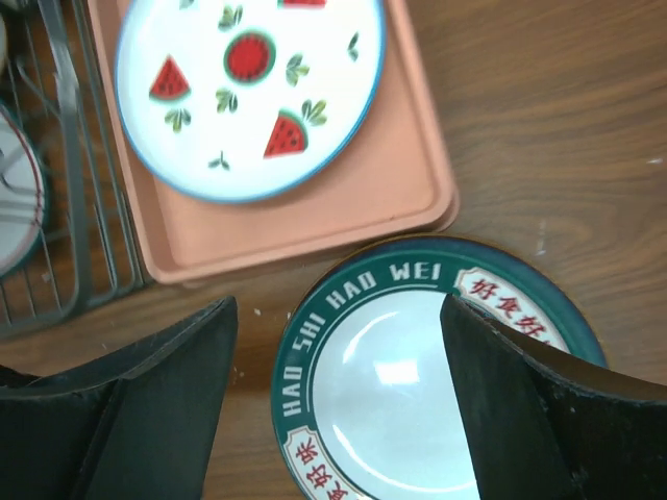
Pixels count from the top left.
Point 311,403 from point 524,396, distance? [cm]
Approximately 22.3 centimetres.
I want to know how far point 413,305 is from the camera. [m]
Approximately 0.272 metres.
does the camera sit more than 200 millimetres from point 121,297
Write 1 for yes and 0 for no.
1
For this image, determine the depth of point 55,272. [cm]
Approximately 37.0 centimetres.
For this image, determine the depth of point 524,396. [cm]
Approximately 8.2 centimetres.
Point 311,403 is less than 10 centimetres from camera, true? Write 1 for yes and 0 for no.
0
